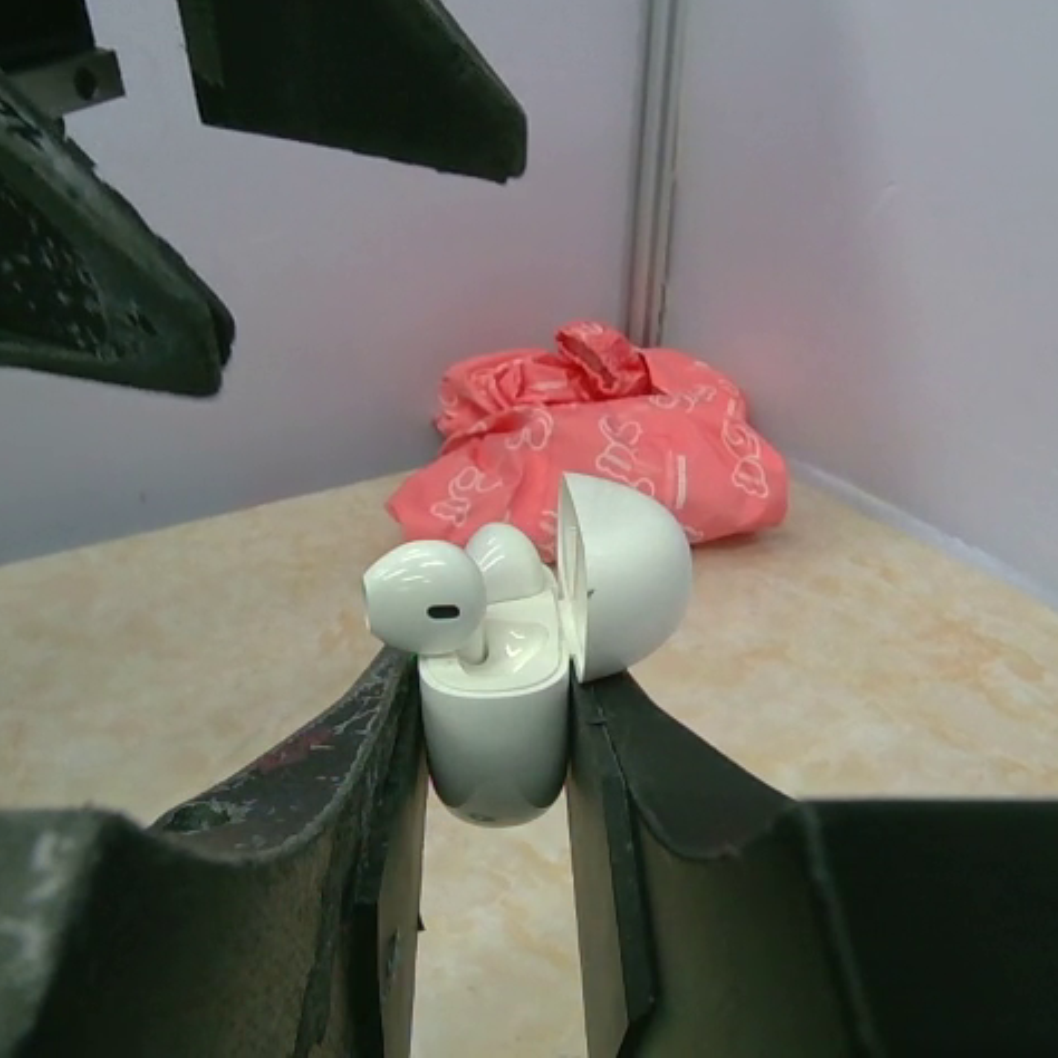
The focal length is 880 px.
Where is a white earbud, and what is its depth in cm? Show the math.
Location: (425, 594)
Edges: (364, 599), (484, 603)
Size in pixels = sqrt((484 - 364)**2 + (603 - 599)**2) = 120 px
Real size ~ 1.5 cm
Depth = focal length * real size / size in pixels = 880 * 1.5 / 120 = 11.0 cm
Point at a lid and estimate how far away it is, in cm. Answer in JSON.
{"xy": [623, 550], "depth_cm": 11.2}
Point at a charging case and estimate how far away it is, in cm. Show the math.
Location: (612, 599)
Edges: (440, 795), (650, 498)
Size in pixels = sqrt((650 - 440)**2 + (795 - 498)**2) = 364 px
Real size ~ 4.9 cm
Depth = focal length * real size / size in pixels = 880 * 4.9 / 364 = 11.8 cm
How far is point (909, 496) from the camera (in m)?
0.726
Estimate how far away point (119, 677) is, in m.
0.531
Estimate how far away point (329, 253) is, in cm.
74.6
